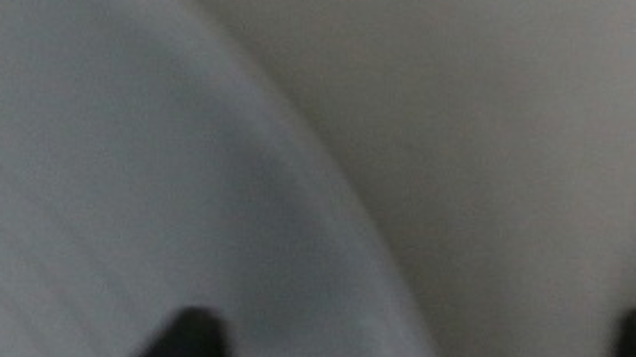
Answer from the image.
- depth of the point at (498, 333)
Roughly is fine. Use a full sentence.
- The distance from the camera to the point at (498, 333) is 0.12 m.
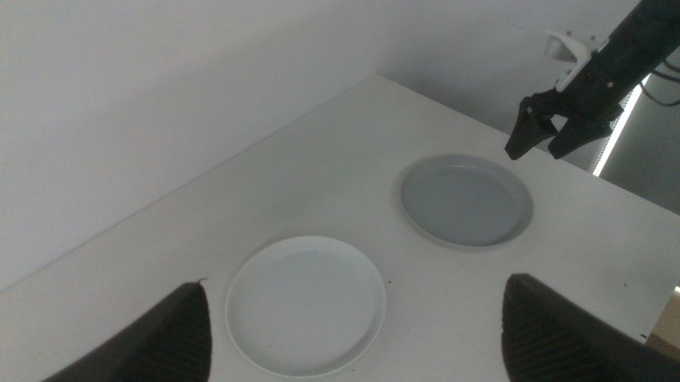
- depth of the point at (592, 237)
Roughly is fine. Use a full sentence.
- The distance from the camera to the point at (592, 237) is 0.66 m.
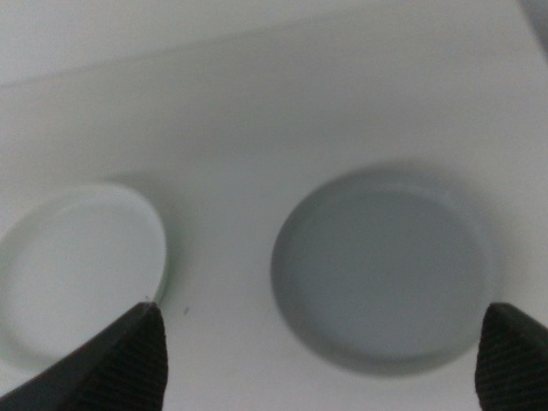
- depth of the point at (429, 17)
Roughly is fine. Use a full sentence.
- The distance from the camera to the point at (429, 17) is 0.56 m.
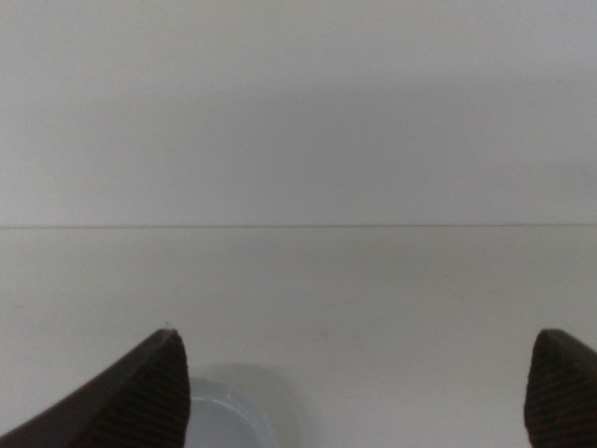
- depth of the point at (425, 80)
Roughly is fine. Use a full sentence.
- The distance from the camera to the point at (425, 80) is 0.49 m.
